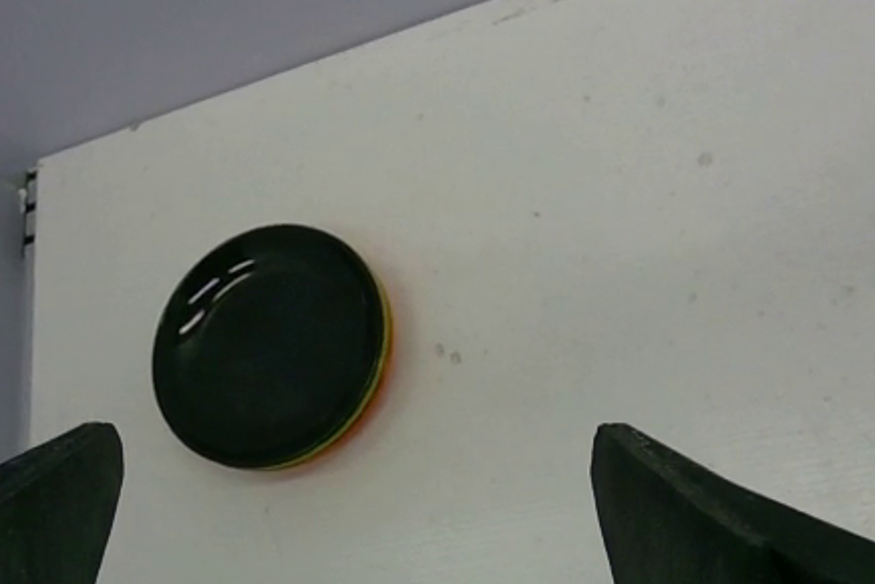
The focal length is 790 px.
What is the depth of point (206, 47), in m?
0.529
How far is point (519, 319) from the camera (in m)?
0.447
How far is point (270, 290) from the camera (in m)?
0.488
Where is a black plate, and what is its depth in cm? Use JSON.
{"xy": [272, 337], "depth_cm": 47.9}
